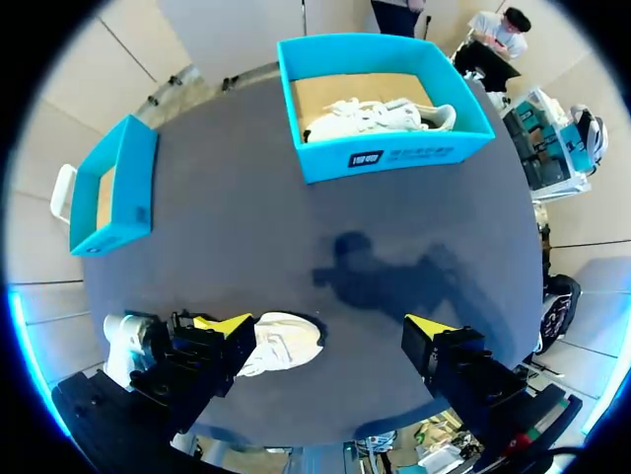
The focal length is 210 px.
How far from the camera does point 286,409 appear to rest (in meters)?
0.36

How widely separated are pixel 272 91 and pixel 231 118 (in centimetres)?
12.4

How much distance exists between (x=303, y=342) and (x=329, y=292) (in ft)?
0.35

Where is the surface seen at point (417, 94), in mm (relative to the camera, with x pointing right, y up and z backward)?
(231, 391, -408)

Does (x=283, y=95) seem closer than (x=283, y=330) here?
No

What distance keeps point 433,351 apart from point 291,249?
0.34 metres

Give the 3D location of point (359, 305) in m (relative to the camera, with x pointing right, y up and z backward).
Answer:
(0.056, -0.119, -0.381)

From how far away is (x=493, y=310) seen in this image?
38.8cm

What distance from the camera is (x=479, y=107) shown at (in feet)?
0.88

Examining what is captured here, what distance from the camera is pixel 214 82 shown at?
3.536 ft

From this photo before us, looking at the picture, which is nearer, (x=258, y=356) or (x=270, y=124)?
(x=258, y=356)

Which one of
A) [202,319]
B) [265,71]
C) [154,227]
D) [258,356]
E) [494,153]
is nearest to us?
[258,356]

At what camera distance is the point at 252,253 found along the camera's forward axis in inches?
15.00

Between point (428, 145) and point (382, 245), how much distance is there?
8.03 inches

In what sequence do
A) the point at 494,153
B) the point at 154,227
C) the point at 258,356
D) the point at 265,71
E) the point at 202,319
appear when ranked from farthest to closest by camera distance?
the point at 265,71
the point at 494,153
the point at 154,227
the point at 202,319
the point at 258,356

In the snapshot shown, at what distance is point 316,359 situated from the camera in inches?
14.64

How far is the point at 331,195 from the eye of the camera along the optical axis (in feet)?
1.28

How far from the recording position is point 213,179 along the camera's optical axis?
387 mm

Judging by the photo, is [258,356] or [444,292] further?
[444,292]

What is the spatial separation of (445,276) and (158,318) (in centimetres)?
68.8

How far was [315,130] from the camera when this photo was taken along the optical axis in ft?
1.08

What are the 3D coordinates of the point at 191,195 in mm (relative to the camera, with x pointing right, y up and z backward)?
(-310, 107, -384)

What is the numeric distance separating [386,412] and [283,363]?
309 millimetres
